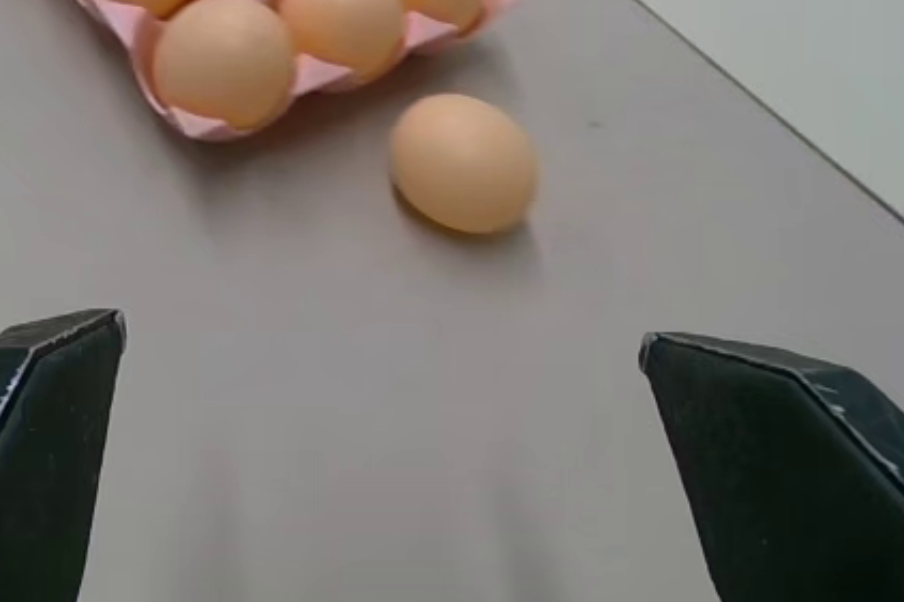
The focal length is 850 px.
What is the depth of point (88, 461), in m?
0.089
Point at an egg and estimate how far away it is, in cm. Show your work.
Location: (455, 148)
Edges: (393, 163), (536, 163)
Apparent size = 536 - 393 = 143 px
Physical size ≈ 4.4 cm
Distance = focal length · physical size / apparent size = 850 · 4.4 / 143 = 26.2 cm
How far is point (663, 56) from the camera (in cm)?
34.4
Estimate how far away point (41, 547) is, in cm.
7.2
